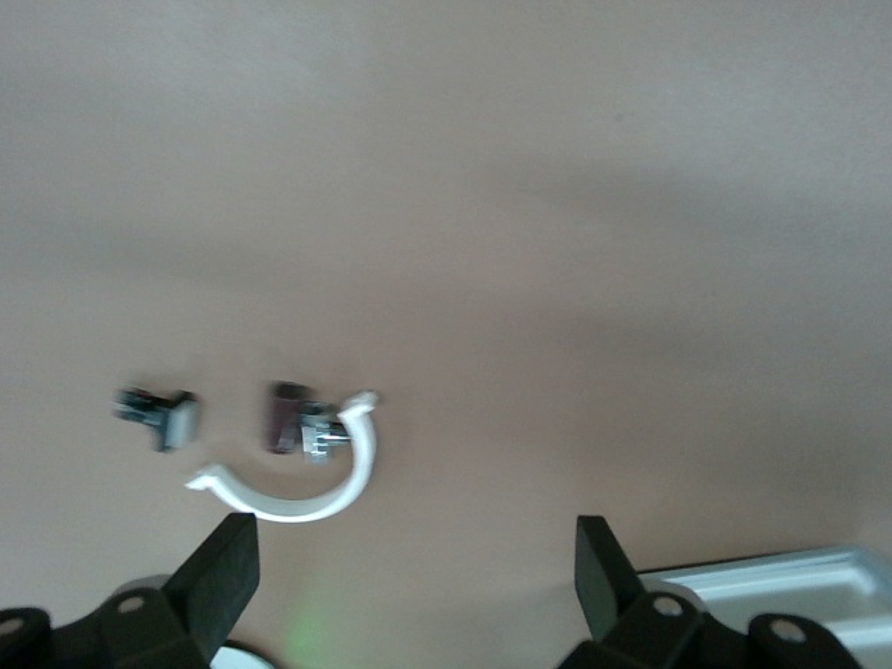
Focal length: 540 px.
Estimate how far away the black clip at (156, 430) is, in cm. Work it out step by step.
Real size ≈ 5.0 cm
Endpoints: (155, 450), (158, 394)
Size in pixels = √((158 - 155)² + (450 - 394)²) = 56 px
Depth = focal length × real size / size in pixels = 540 × 5.0 / 56 = 48.2 cm
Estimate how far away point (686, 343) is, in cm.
47.5
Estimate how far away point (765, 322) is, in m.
0.468
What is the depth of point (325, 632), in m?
0.614
